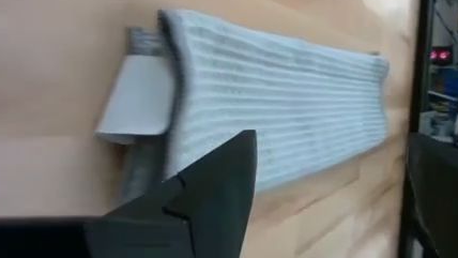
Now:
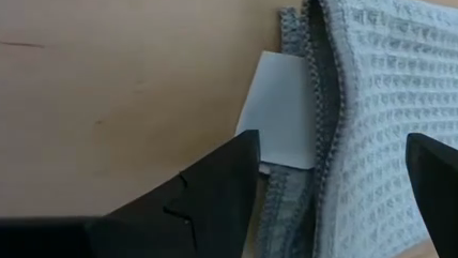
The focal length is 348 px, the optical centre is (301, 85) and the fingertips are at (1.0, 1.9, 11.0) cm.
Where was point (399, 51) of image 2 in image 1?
[220, 56]
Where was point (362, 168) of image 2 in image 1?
[197, 133]
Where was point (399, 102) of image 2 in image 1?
[223, 92]
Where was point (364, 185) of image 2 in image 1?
[196, 141]
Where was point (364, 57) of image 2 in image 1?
[196, 57]
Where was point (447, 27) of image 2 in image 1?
[255, 43]
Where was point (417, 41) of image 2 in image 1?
[233, 50]
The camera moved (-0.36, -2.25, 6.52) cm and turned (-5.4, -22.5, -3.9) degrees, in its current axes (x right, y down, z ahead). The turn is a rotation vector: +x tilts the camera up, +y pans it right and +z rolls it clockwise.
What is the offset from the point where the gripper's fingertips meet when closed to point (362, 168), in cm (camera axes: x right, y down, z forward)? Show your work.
Same point in image 1: (197, 133)
Lens distortion: small
With the camera's turn undone = (197, 133) rotated by (5.4, 22.5, 3.9) degrees = (335, 96)
Shift in y = 96 − 168 = -72 px
Pixels from centre = 96 − 85 = 11 px
Depth = (focal length × move down − pixels from centre × move ahead) / shift = (348 × (-2.25) − 11 × 6.52) / (-72) = (-783 − 71.72) / (-72) = -854.72 / (-72) = 11.9 cm
Right of the camera = (x − centre x) × depth / focal length = (362 − 301) × 11.9 / 348 = 2.1 cm
Down from the camera = (y − centre y) × depth / focal length = (168 − 85) × 11.9 / 348 = 2.8 cm
Offset = (right, down, depth) − fingertips = (2.1, 2.8, 11.9) − (1.0, 1.9, 11.0) = (1.1, 0.9, 0.9) cm
Between the fingers? maybe
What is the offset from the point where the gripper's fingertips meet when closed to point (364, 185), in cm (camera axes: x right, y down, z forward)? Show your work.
Same point in image 1: (196, 141)
Lens distortion: small
With the camera's turn undone = (196, 141) rotated by (5.4, 22.5, 3.9) degrees = (334, 104)
Shift in y = 104 − 185 = -81 px
Pixels from centre = 104 − 85 = 19 px
Depth = (focal length × move down − pixels from centre × move ahead) / shift = (348 × (-2.25) − 19 × 6.52) / (-81) = (-783 − 123.88) / (-81) = -906.88 / (-81) = 11.2 cm
Right of the camera = (x − centre x) × depth / focal length = (364 − 301) × 11.2 / 348 = 2.0 cm
Down from the camera = (y − centre y) × depth / focal length = (185 − 85) × 11.2 / 348 = 3.2 cm
Offset = (right, down, depth) − fingertips = (2.0, 3.2, 11.2) − (1.0, 1.9, 11.0) = (1.0, 1.3, 0.2) cm
Between the fingers? maybe
